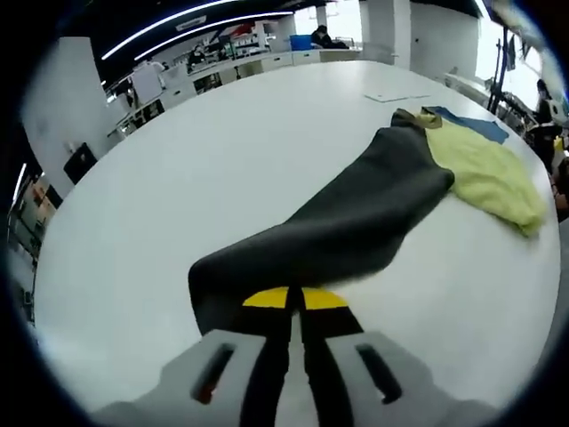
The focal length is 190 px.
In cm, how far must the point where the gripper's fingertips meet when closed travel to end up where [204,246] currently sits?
8.8

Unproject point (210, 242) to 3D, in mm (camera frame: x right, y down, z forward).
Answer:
(-77, 31, 161)

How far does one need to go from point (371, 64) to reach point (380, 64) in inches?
4.41

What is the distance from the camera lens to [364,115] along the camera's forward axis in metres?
0.287

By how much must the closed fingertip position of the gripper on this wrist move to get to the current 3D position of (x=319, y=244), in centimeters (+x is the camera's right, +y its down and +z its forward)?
(2.1, -2.6, 0.2)

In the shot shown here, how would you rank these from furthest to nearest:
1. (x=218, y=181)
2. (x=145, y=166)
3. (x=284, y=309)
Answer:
1. (x=145, y=166)
2. (x=218, y=181)
3. (x=284, y=309)

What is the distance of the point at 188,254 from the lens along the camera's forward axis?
0.154 m

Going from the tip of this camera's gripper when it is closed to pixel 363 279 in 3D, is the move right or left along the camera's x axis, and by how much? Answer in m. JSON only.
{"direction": "right", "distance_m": 0.055}

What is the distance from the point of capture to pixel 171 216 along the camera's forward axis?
0.618 ft

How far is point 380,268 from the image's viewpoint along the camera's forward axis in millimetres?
127

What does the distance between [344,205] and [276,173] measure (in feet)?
0.289

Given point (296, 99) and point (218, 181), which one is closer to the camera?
point (218, 181)

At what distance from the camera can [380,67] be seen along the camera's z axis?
69.6 centimetres

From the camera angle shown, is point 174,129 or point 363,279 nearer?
point 363,279

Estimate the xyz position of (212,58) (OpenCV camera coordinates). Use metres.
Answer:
(-2.269, -4.235, 3.619)

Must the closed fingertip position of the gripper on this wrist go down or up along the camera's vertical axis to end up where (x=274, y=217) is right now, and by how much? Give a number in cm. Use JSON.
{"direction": "up", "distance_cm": 4.3}

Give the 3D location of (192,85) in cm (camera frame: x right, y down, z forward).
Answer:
(-101.7, -124.8, 139.6)

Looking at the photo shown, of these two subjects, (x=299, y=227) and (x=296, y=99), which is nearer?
(x=299, y=227)

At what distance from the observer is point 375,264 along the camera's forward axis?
0.420ft

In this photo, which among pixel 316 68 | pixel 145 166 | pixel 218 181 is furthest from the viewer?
pixel 316 68

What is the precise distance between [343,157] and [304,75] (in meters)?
0.528

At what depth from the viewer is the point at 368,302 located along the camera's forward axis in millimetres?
113

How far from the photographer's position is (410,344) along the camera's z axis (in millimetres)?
86

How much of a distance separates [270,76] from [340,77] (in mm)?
269

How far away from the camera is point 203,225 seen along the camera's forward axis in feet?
0.572

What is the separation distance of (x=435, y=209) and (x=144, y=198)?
37.9cm

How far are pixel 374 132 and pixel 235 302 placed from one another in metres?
0.274
